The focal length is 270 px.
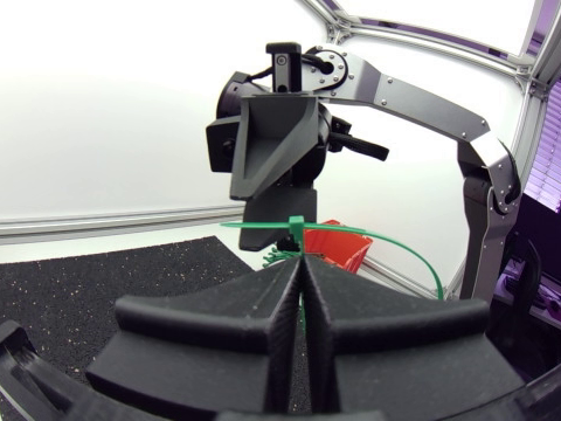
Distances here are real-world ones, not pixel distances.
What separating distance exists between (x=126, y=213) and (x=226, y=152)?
1.680 ft

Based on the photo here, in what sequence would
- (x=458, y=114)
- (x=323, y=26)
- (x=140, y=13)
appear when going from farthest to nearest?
(x=323, y=26) → (x=140, y=13) → (x=458, y=114)

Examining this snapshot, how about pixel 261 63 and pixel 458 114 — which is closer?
pixel 458 114

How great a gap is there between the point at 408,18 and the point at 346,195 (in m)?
0.628

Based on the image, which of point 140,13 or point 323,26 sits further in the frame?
point 323,26

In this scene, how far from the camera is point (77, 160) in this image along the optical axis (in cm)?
44.8

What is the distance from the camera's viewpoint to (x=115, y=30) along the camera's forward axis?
1.202 ft

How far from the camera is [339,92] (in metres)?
0.228

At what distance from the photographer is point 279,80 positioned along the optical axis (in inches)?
6.28

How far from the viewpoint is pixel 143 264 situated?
19.14 inches

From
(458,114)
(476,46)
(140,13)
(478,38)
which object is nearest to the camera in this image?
(458,114)

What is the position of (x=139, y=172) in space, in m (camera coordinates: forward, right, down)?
(0.589, -0.352, -0.088)

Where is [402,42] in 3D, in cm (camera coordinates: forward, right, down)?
(68.9, 40.3, -56.0)

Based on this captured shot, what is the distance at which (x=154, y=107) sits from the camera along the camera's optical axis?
0.537m

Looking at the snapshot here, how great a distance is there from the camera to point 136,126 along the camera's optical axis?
526 millimetres

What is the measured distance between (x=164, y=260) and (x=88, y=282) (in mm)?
185

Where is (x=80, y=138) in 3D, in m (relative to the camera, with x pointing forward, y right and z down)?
(0.431, -0.432, -0.141)

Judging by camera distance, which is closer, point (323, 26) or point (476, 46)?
point (476, 46)

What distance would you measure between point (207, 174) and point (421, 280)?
73.7 centimetres

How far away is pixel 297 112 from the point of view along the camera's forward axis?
6.27 inches

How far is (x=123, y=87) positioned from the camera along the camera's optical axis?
1.487 feet

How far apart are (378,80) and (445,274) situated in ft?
2.291

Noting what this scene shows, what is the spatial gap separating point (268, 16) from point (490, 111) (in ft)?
2.343
